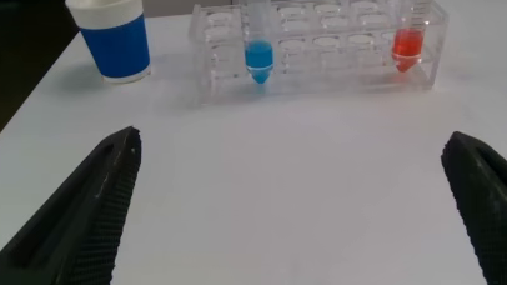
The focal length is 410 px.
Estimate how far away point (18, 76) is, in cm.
209.8
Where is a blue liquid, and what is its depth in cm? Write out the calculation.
Pixel: (259, 58)
Opposite edges: (259, 40), (259, 83)
Size in pixels = 83 − 40 = 43 px
True size ≈ 4.2 cm
Distance = focal length × true size / size in pixels = 410 × 4.2 / 43 = 40.0 cm
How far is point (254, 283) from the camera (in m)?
0.256
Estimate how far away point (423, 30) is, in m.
0.381
